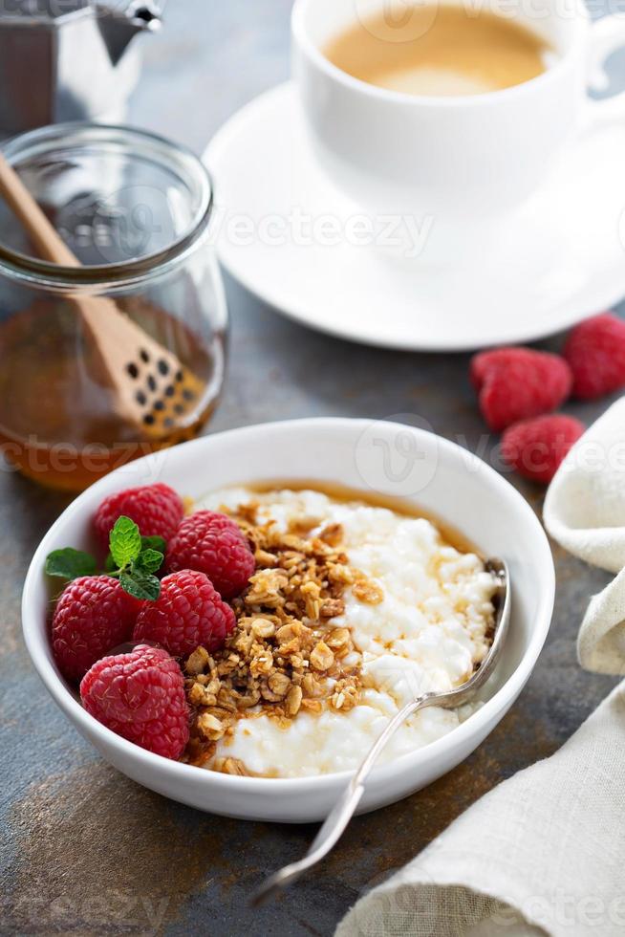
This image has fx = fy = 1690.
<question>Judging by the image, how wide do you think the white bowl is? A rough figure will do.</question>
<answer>0.13 meters</answer>
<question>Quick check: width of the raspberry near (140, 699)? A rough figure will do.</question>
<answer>0.02 meters</answer>
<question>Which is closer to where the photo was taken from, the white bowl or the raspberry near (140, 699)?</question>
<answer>the raspberry</answer>
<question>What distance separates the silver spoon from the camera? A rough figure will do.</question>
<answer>0.37 meters</answer>
